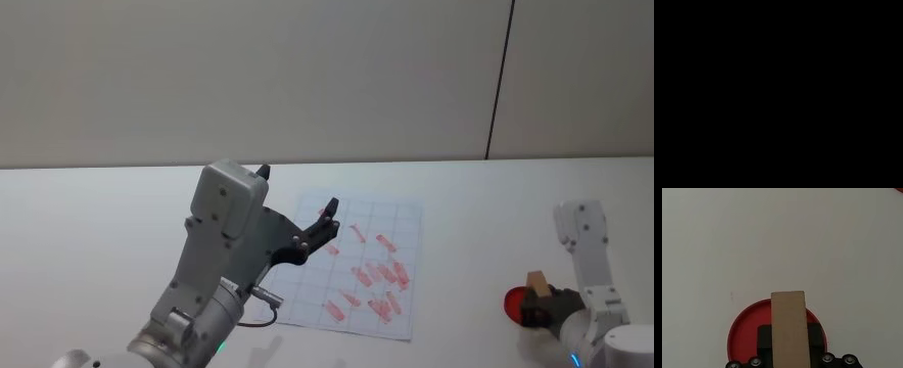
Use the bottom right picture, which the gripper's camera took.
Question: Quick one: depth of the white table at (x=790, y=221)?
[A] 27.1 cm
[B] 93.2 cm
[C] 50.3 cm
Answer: A

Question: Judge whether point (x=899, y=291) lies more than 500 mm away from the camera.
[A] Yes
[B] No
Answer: B

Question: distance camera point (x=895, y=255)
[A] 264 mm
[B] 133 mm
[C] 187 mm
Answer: A

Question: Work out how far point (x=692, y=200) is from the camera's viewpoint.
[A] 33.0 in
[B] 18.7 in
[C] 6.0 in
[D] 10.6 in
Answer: D

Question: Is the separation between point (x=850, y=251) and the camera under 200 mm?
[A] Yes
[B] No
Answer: B

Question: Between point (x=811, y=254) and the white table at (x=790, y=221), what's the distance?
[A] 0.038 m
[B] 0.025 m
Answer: A

